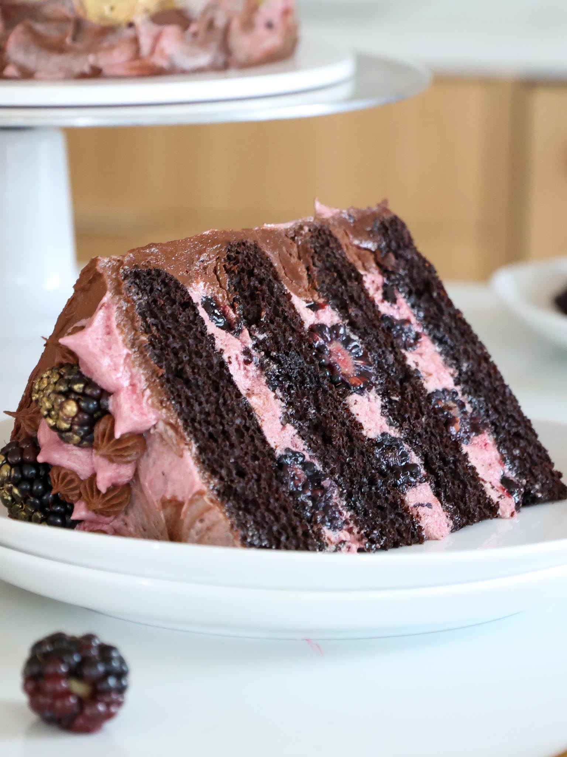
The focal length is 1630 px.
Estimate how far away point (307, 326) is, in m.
0.418
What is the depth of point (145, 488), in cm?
37.7
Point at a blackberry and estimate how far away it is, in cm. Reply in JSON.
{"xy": [75, 681], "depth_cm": 32.7}
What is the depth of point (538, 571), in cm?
36.0
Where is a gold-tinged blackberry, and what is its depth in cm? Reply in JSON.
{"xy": [70, 403], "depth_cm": 37.3}
